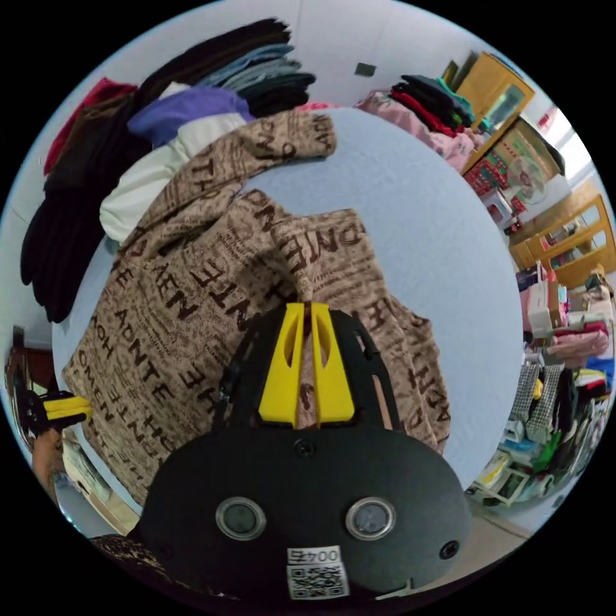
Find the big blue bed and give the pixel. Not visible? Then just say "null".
(423, 212)
